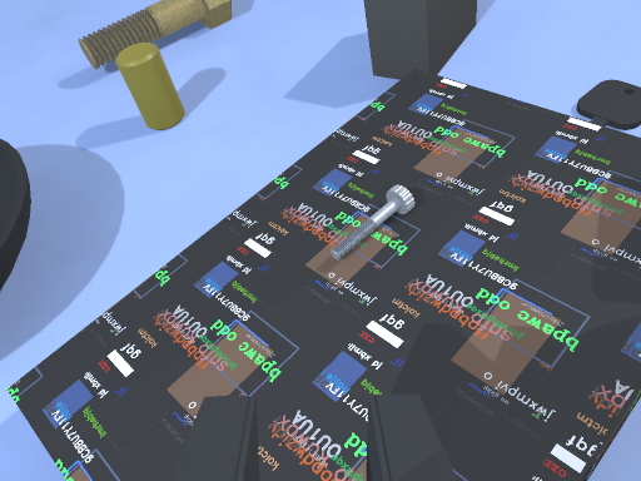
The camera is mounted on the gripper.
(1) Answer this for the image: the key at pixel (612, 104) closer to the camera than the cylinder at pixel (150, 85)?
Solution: Yes
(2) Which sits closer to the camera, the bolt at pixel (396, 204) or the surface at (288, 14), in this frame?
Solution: The bolt at pixel (396, 204)
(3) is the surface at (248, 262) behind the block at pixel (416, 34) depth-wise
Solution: No
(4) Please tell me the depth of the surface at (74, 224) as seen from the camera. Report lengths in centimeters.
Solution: 25 cm
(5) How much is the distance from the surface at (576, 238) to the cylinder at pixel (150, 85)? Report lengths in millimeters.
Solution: 204 mm
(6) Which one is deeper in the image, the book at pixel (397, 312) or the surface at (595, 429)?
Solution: The book at pixel (397, 312)
